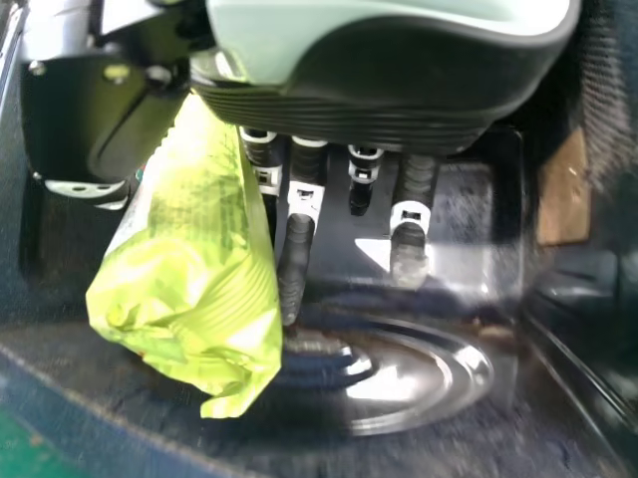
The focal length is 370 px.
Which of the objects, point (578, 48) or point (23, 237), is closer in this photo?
point (578, 48)

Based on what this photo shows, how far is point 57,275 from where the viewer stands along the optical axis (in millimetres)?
203

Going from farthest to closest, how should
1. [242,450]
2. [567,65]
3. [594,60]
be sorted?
1. [567,65]
2. [594,60]
3. [242,450]

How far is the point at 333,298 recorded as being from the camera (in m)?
0.384

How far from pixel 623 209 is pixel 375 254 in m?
0.283

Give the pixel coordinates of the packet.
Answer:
(194, 270)

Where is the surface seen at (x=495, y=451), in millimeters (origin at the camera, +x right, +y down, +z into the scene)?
(55, 81, 100)

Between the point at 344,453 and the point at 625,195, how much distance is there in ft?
0.437

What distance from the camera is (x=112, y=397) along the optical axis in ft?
0.392

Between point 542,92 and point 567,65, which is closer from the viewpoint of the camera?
point 567,65

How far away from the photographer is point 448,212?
0.362 metres

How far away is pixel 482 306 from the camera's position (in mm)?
331

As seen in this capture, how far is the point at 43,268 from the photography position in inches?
7.59

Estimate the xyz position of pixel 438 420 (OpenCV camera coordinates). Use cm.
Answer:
(4.3, 8.4, 13.0)

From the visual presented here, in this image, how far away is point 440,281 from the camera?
356 mm

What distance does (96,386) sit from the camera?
125 mm

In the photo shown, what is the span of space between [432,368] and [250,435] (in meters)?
0.142

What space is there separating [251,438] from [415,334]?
0.223 meters
